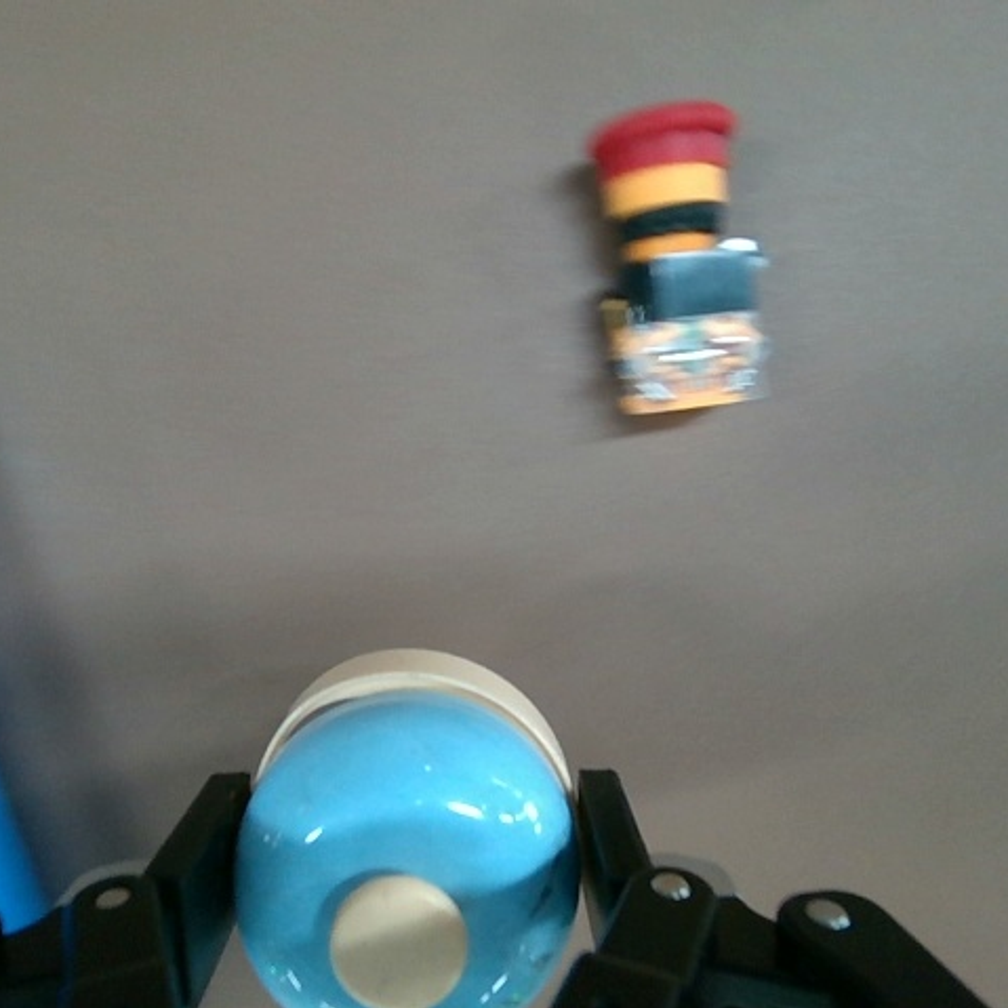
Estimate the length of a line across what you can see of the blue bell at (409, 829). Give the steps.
True span ≈ 5.3 cm
Edge pixels: (240, 829), (575, 829)
Span in the image = 575 - 240 = 335 px
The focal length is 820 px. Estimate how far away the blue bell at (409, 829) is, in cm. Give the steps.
Distance from the camera = focal length × true span / span in the image = 820 × 5.3 / 335 = 13.0 cm
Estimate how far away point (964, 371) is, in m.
0.24
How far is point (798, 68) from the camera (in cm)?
23.4
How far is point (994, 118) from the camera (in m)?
0.24
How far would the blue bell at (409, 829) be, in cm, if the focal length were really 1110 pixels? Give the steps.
Distance from the camera = focal length × true span / span in the image = 1110 × 5.3 / 335 = 17.6 cm
